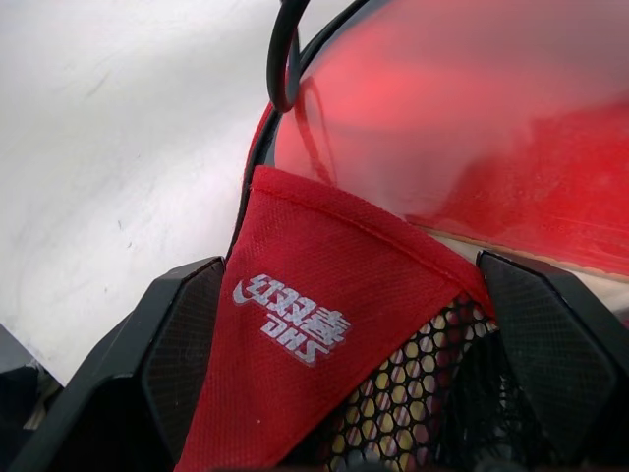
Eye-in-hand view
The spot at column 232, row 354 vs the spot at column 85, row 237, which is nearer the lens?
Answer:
The spot at column 232, row 354
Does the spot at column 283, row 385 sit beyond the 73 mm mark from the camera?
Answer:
Yes
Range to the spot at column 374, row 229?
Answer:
Around 108 mm
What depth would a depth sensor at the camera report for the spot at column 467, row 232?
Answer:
Around 114 mm
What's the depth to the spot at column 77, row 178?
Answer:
Around 200 mm
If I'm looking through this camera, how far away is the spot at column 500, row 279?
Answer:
Around 88 mm
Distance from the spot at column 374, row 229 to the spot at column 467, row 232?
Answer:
Around 29 mm
